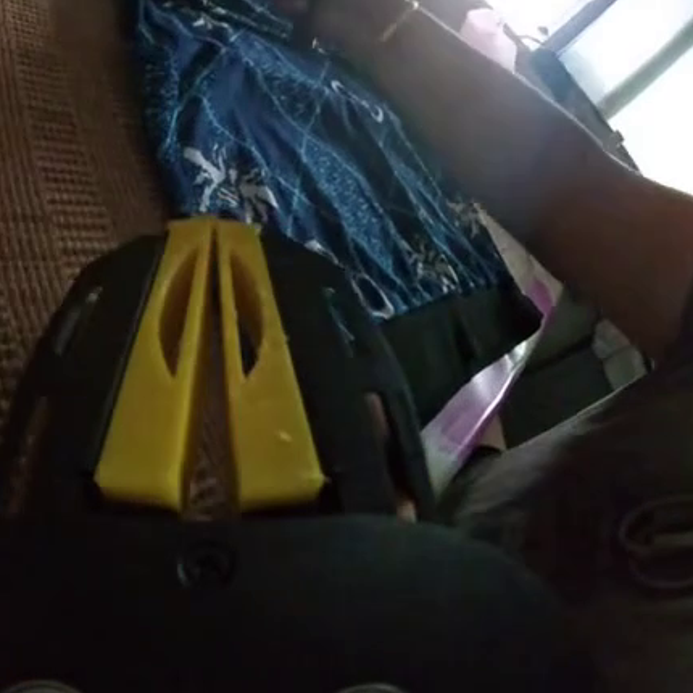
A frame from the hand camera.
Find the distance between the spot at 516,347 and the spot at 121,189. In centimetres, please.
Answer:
65.8
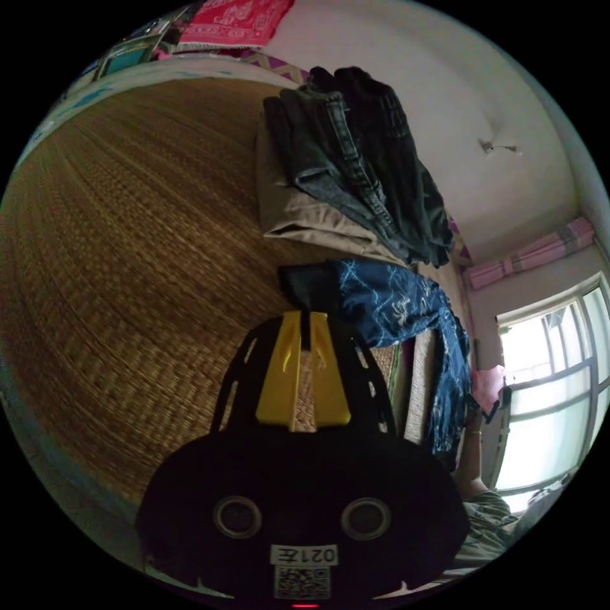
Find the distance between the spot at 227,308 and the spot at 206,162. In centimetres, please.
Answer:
27.4
